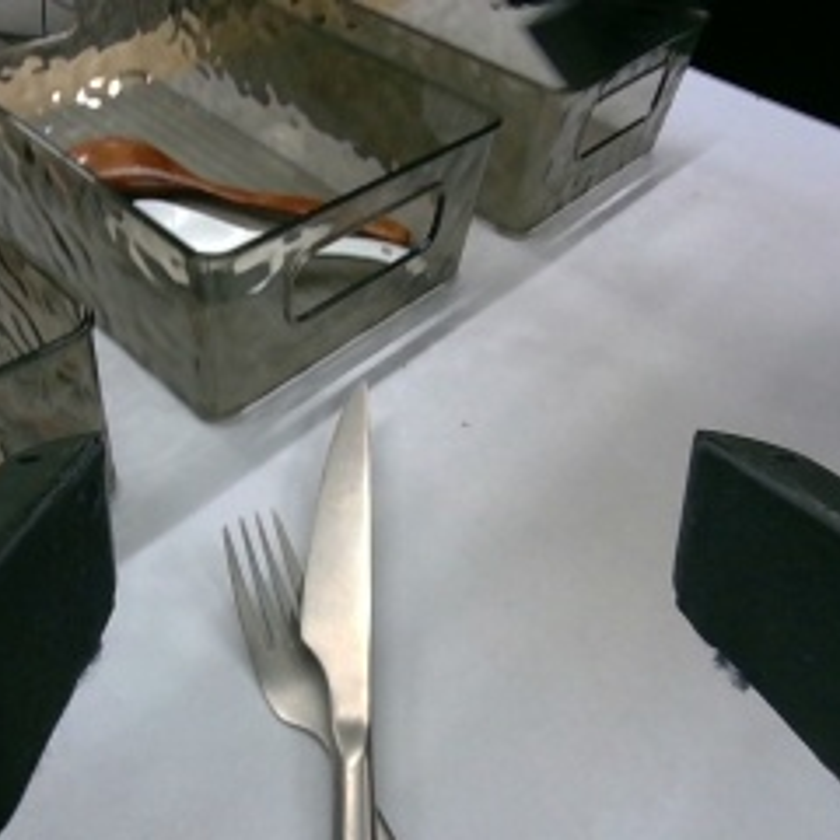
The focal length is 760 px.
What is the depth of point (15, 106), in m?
0.411
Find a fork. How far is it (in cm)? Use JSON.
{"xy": [292, 677], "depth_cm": 21.9}
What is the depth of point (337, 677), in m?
0.211
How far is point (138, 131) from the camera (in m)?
0.414
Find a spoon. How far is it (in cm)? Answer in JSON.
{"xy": [127, 162], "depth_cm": 36.6}
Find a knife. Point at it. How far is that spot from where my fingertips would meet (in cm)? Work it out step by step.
Where the fingertips would meet: at (399, 471), depth ≈ 11.4 cm
Knife: at (337, 568), depth ≈ 23.2 cm
Forward = object depth - fingertip depth = 23.2 - 11.4 = 11.8 cm
Right of the fingertips ≈ -0.9 cm
Down from the fingertips ≈ 3.7 cm
Straight-line distance = √(forward² + right² + down²) = √(11.8² + (-0.9)² + 3.7²) = 12.4 cm
